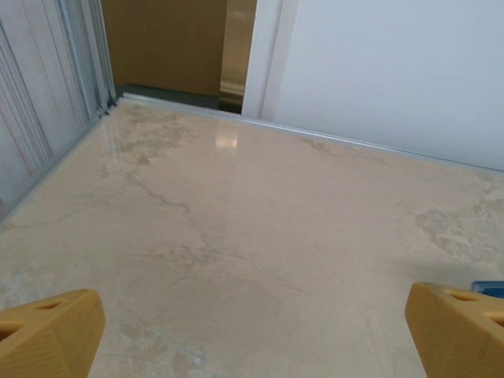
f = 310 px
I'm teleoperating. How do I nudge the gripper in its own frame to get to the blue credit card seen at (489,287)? 19.0 cm to the right, 10.6 cm down and 11.4 cm forward
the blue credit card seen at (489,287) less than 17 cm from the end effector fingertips nope
